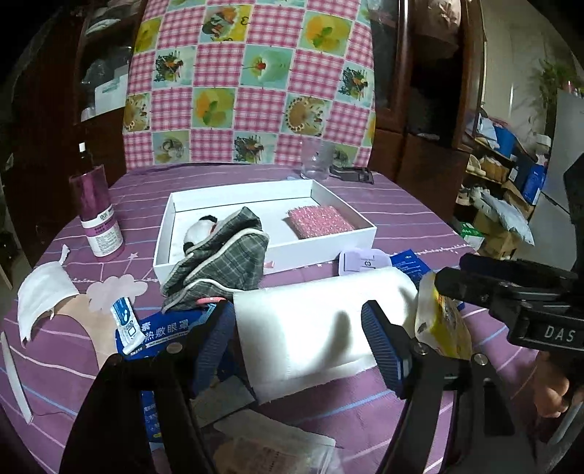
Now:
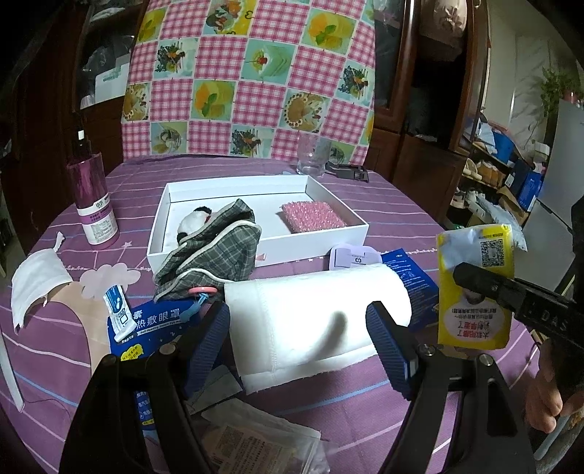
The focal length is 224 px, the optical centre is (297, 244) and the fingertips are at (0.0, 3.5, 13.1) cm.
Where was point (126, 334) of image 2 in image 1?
[134, 346]
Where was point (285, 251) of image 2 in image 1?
[294, 257]
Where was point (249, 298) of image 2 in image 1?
[259, 306]
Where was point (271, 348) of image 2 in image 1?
[282, 356]
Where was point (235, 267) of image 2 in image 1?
[243, 276]
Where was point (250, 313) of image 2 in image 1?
[260, 321]
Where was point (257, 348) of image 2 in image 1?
[268, 356]
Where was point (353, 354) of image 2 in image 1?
[366, 360]
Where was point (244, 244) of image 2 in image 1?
[251, 252]
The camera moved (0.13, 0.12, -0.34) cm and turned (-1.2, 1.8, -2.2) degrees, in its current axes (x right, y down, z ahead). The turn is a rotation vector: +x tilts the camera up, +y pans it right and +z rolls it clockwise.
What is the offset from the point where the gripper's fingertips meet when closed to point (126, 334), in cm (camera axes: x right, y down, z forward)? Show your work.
In image 1: (134, 346)
Lens distortion: too large to triangulate
Depth ~ 14.2 cm
Right of the camera ~ -14.9 cm
Down from the camera ~ 7.8 cm
From the fingertips = (right, down, depth) - fingertips = (-14.9, 7.8, 14.2) - (0.0, 3.5, 13.1) = (-14.9, 4.3, 1.1) cm
Between the fingers? no
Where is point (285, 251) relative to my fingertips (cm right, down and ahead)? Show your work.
In image 1: (294, 257)
Lens distortion: small
With the camera's turn undone = (294, 257) rotated by (1.2, -1.8, 2.2) degrees = (287, 252)
Disparity in x = 287 - 285 = 2 px, too small to triangulate
Depth ~ 25.2 cm
Right of the camera ~ -1.2 cm
Down from the camera ~ 0.7 cm
From the fingertips = (right, down, depth) - fingertips = (-1.2, 0.7, 25.2) - (0.0, 3.5, 13.1) = (-1.2, -2.8, 12.1) cm
Between the fingers? no
